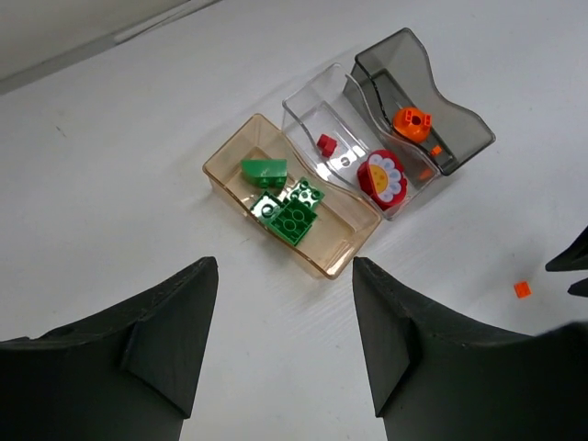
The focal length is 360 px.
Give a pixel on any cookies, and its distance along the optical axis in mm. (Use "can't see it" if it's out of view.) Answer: can't see it
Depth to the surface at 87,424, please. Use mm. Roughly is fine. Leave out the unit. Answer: 64
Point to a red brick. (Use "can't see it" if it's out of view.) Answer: 326,142
